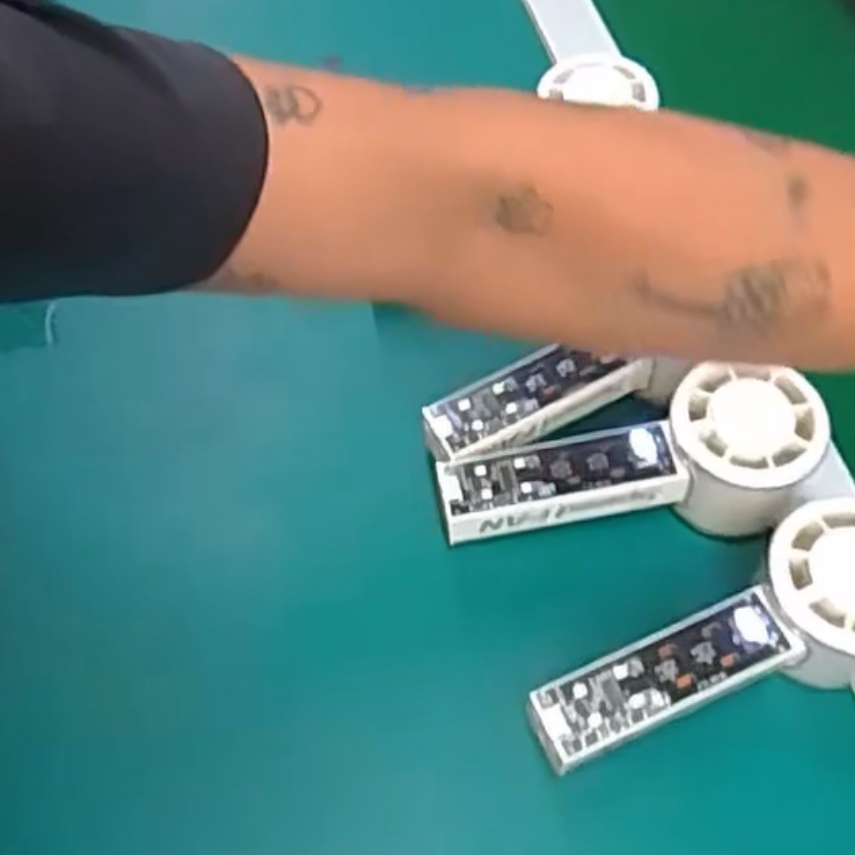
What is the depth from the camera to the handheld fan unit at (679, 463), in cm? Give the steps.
Opposite edges: (436, 463), (828, 456)
Real span across the line of sight ≈ 15.9 cm
Span in pixels = √((828 - 436)² + (463 - 456)²) = 392 px
Focal length ≈ 1030 px
Distance from the camera = focal length × real span / span in pixels = 1030 × 15.9 / 392 = 41.8 cm
